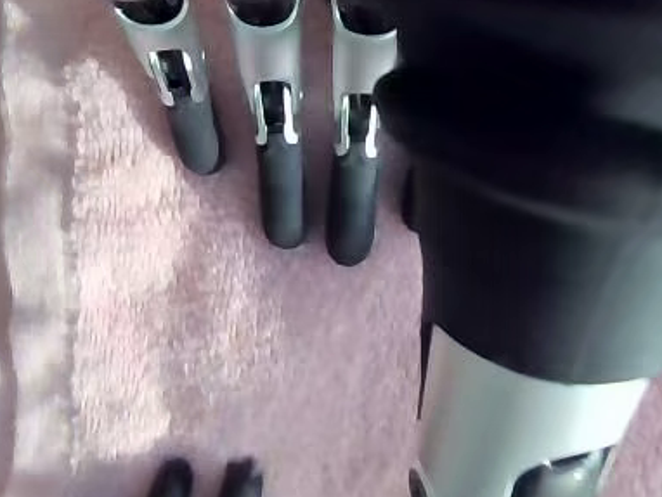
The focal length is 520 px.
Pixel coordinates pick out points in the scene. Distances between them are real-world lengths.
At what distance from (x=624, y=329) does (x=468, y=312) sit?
20mm

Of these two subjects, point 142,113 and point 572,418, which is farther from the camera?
point 142,113

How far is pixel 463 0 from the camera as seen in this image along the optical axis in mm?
49

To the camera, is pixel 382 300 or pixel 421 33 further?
pixel 382 300

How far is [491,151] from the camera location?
55mm

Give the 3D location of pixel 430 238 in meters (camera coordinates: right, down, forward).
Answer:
(0.014, -0.001, 0.073)

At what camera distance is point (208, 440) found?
0.179m

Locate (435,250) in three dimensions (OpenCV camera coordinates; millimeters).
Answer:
(15, 0, 73)

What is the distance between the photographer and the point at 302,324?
0.560 ft

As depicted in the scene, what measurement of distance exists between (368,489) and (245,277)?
7.6 centimetres

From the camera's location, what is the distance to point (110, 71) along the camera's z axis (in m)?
0.162

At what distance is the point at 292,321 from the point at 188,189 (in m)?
0.053

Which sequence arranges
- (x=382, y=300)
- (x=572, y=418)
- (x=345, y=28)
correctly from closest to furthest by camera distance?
1. (x=572, y=418)
2. (x=345, y=28)
3. (x=382, y=300)

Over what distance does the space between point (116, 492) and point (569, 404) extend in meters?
0.161

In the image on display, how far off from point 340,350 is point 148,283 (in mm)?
68

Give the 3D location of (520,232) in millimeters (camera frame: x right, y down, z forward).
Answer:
(23, -2, 61)

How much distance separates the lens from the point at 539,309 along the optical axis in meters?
0.066

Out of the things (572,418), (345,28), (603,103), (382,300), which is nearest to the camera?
(603,103)

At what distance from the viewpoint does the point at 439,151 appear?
5.9 cm

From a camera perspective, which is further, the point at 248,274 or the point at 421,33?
the point at 248,274

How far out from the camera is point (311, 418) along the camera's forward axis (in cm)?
17.2

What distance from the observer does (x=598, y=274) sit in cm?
6.1

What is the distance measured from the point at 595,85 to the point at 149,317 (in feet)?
0.531
